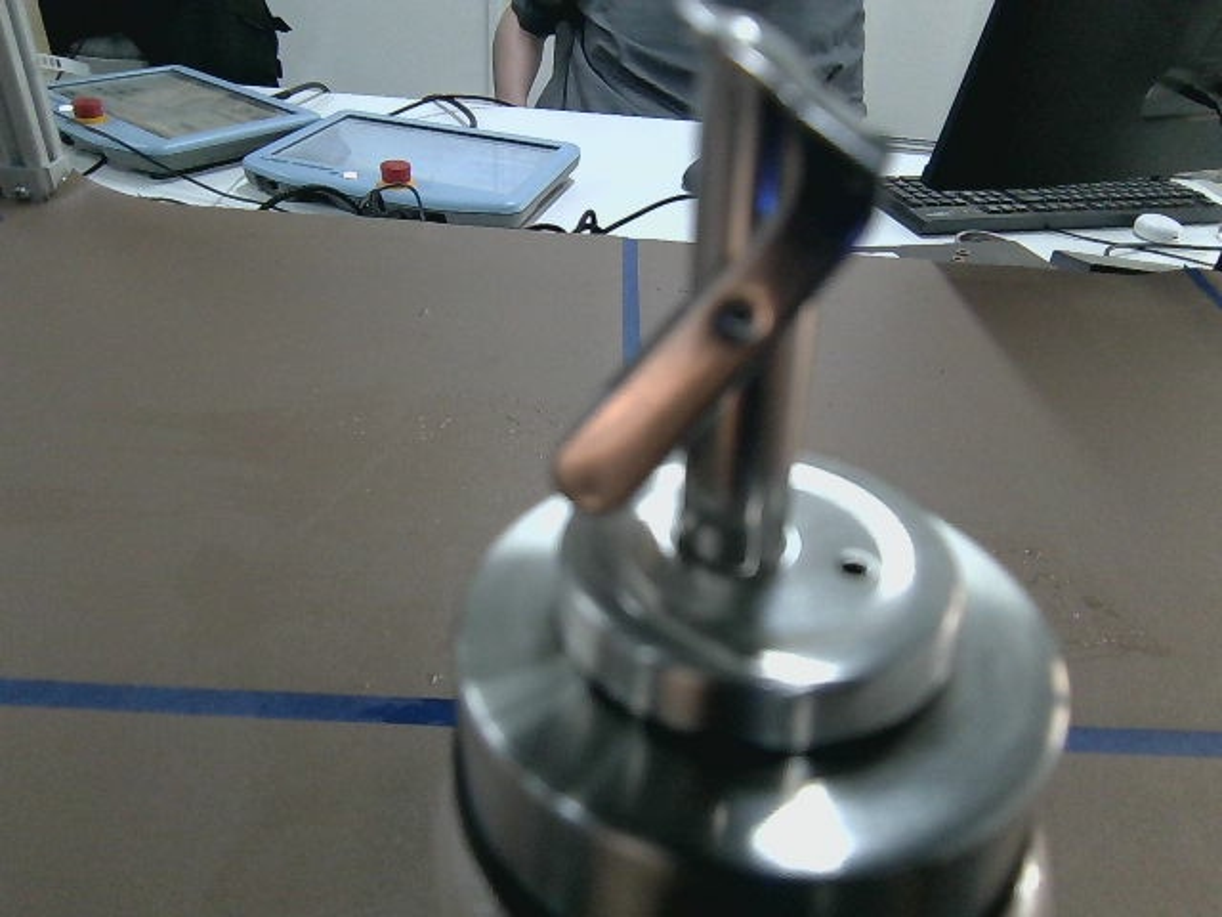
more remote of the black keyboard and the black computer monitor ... the black keyboard
